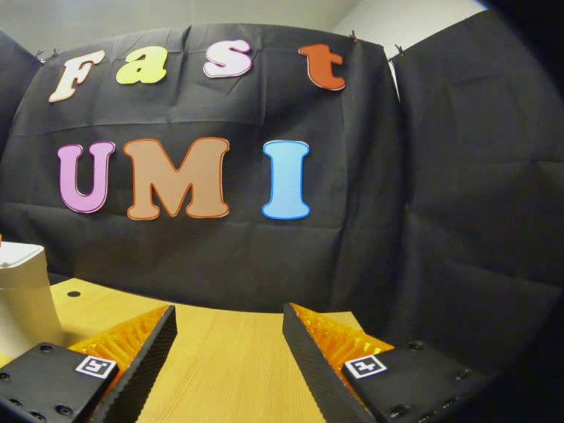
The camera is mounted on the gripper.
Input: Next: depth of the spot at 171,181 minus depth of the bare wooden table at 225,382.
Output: 37.9 cm.
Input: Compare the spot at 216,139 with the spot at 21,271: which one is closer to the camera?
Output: The spot at 21,271.
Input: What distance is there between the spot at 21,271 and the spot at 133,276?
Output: 58.0 cm.
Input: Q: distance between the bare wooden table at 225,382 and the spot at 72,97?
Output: 129.4 cm.
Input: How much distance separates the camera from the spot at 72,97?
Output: 65.2 cm.
